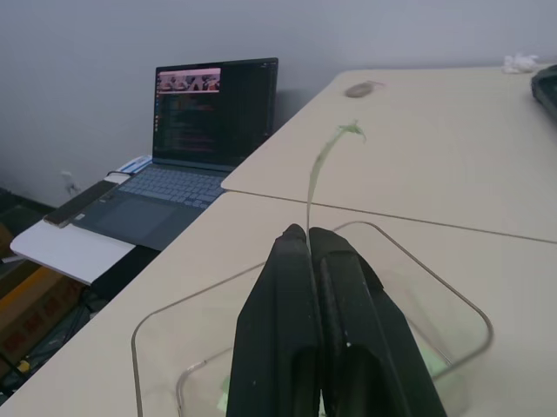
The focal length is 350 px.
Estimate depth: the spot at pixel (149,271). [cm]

31.2 cm

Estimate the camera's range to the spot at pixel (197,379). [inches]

8.7 in

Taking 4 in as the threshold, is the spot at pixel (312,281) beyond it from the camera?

no

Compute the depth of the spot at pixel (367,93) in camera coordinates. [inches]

22.0 in

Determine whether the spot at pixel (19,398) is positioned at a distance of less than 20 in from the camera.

yes

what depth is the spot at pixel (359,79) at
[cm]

62.1 cm

